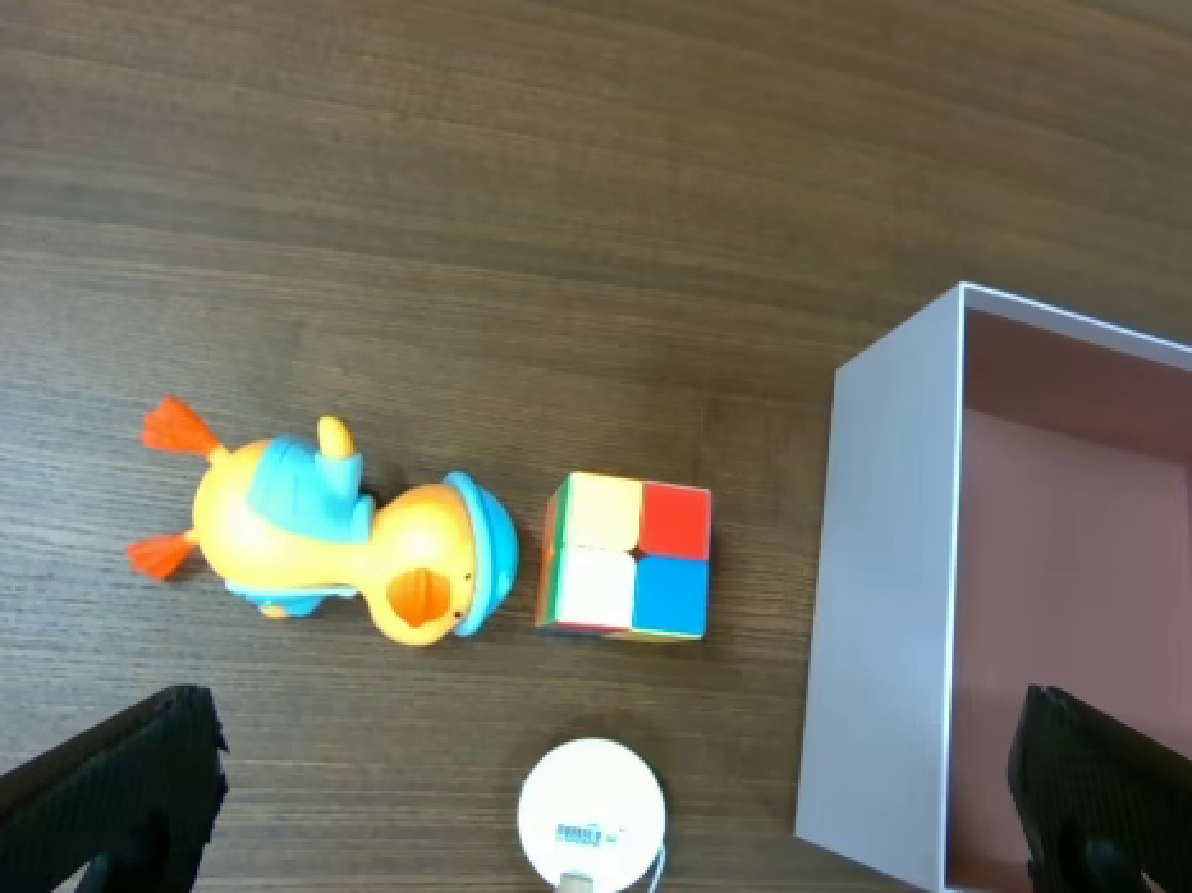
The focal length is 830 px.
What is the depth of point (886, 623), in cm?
27.8
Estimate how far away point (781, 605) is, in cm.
33.2
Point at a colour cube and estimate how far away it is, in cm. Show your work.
Pixel: (627, 525)
Endpoints: (620, 635), (635, 482)
Apparent size = √((635 − 620)² + (635 − 482)²) = 154 px
Real size ≈ 5.0 cm
Distance = focal length × real size ÷ apparent size = 830 × 5.0 ÷ 154 = 26.9 cm
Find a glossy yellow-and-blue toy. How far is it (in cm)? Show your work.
Pixel: (298, 543)
Endpoints: (197, 496), (515, 560)
Apparent size = √((515 − 197)² + (560 − 496)²) = 324 px
Real size ≈ 10.0 cm
Distance = focal length × real size ÷ apparent size = 830 × 10.0 ÷ 324 = 25.6 cm
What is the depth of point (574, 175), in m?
0.36
